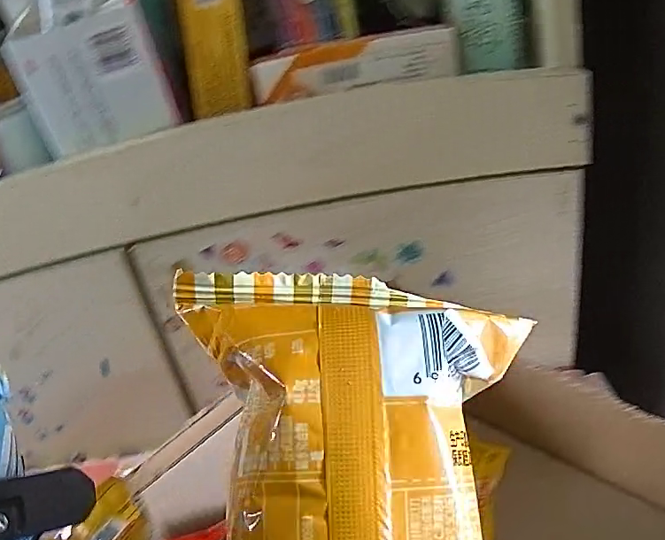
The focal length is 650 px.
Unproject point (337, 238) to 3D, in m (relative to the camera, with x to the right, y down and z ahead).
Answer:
(0.003, -0.018, 0.377)

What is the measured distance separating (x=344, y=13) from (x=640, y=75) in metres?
0.199

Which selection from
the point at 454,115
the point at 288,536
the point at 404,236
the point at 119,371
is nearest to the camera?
the point at 288,536

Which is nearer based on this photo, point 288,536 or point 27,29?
point 288,536

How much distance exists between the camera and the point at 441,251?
1.261 ft

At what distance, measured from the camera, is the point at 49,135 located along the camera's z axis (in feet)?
1.129

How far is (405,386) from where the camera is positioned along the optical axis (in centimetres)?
11.6

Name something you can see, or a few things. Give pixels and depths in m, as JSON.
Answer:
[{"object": "tall orange snack packet", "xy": [361, 523], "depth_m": 0.103}]

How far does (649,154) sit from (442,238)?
171mm

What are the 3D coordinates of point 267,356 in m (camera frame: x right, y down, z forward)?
(-0.012, 0.015, 0.118)

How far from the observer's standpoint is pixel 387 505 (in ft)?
0.345

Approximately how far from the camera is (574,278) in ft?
1.298

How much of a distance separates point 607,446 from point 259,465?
0.861ft

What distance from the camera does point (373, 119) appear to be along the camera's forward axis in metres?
0.345

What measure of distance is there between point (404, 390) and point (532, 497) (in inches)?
9.98

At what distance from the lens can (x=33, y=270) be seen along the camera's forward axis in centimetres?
37.9

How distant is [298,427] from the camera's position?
0.111 metres

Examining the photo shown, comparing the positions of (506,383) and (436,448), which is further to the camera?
(506,383)
